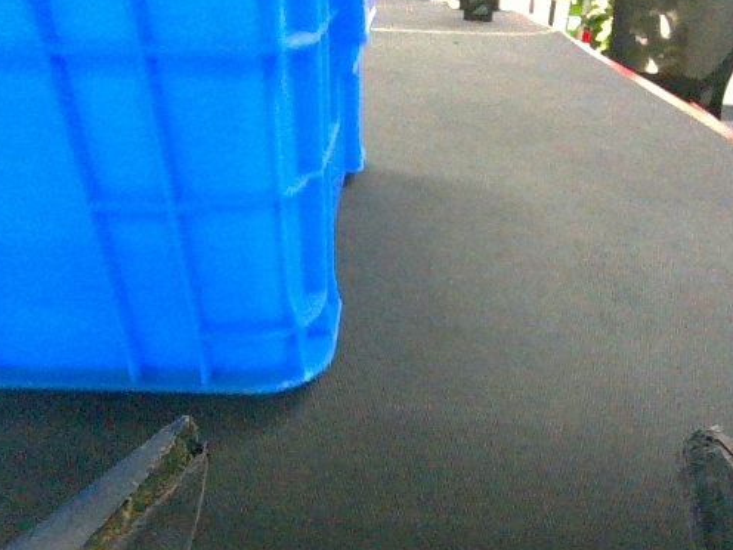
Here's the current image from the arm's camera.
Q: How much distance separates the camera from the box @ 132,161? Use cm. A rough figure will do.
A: 19
